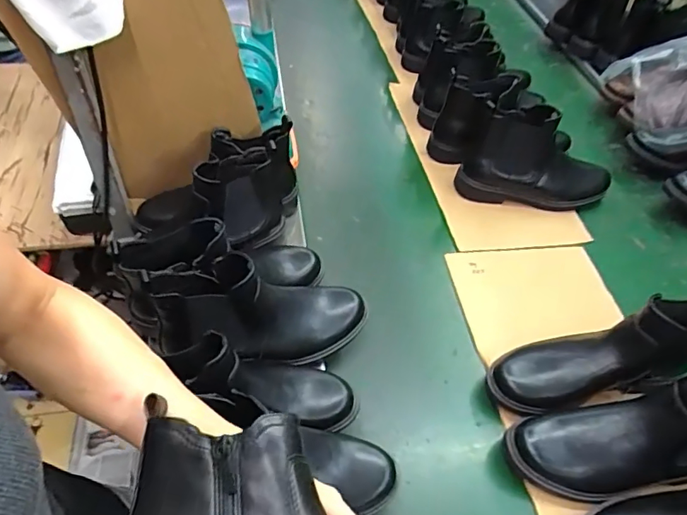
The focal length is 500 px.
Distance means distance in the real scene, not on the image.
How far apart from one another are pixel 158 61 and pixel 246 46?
0.174 metres

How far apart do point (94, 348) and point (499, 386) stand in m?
0.502

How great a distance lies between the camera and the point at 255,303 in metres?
0.553

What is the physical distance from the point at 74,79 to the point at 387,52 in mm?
891

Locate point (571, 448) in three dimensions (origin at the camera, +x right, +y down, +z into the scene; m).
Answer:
(0.268, 0.227, 0.604)

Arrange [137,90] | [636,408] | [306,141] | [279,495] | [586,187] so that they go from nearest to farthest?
[279,495] → [636,408] → [137,90] → [586,187] → [306,141]

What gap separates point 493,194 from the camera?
0.935 m

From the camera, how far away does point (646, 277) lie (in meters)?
0.907

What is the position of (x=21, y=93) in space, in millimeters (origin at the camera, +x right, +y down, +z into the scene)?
(-756, -384, 1122)

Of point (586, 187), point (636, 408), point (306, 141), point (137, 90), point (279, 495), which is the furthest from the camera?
point (306, 141)

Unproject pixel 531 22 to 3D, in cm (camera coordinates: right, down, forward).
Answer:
(58.8, -74.2, 158.6)

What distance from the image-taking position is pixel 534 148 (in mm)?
860

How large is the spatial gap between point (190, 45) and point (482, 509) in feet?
2.253

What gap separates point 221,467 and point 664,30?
4.172ft

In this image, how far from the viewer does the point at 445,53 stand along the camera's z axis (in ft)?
3.335

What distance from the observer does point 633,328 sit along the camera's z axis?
23.59 inches

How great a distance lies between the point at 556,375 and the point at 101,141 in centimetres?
66.4

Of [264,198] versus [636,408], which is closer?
[636,408]

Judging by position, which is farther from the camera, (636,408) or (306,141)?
(306,141)

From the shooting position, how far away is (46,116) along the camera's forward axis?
1.129 meters

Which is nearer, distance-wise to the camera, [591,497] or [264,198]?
[591,497]

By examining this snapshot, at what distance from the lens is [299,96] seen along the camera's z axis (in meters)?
1.125

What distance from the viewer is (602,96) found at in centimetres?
119.1
